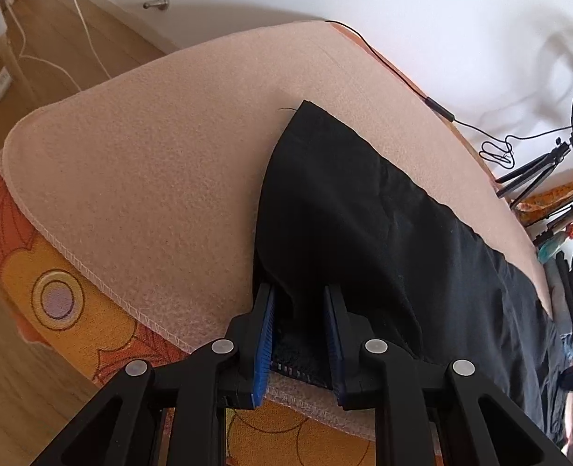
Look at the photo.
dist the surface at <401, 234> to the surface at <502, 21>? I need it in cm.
Approximately 52.3 cm.
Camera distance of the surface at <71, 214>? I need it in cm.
Approximately 9.4 cm.
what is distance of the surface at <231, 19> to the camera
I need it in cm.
Approximately 51.8 cm.
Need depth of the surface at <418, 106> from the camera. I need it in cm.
Approximately 39.6 cm.
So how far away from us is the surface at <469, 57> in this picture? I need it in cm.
Approximately 39.6 cm.
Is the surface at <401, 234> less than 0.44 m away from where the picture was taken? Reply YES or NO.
YES.
